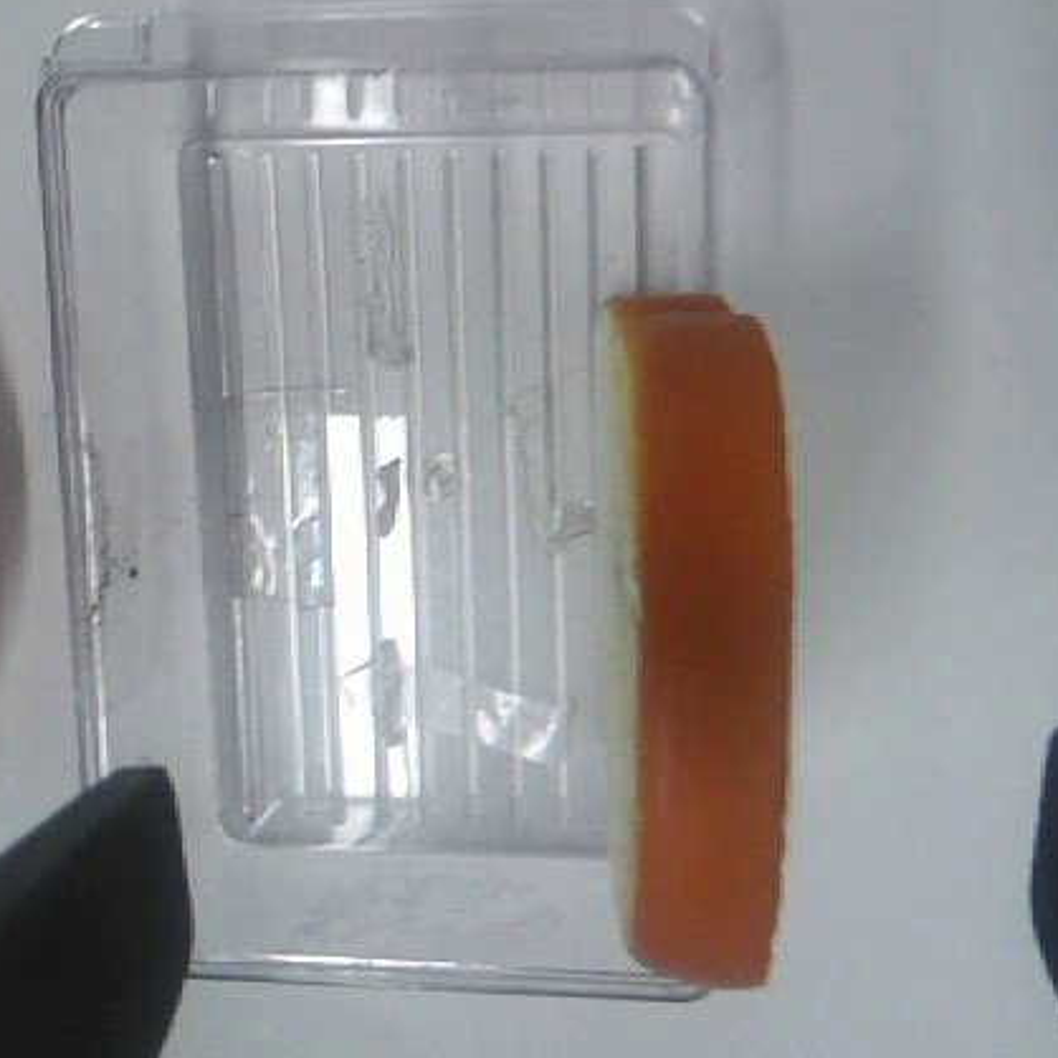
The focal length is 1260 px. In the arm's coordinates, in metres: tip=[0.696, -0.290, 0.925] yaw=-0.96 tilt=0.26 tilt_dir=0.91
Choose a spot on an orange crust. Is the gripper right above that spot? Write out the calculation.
Orange crust: pixel (707, 408)
Going straight down, the gripper lands at: (608, 711)
Error right in the image: about 0.013 m
Error up in the image: about 0.039 m
Image right, in the arm's axes = (cos(yaw), sin(yaw)) = (cos(-0.96), sin(-0.96)) = (0.574, -0.819)
Image up, in the arm's axes = (-sin(yaw), cos(yaw)) = (0.819, 0.574)
Move = error right * image right + error up * image up = 0.013 * (0.574, -0.819) + 0.039 * (0.819, 0.574) = (0.039, 0.012) m
Goal = tip + move = (0.696, -0.290) + (0.039, 0.012) = (0.735, -0.278) m
Distance to move = sqrt(0.039^2 + 0.012^2) = 0.041 m
Lined up (within 0.02 m)? 0.041 >= 0.02, so no
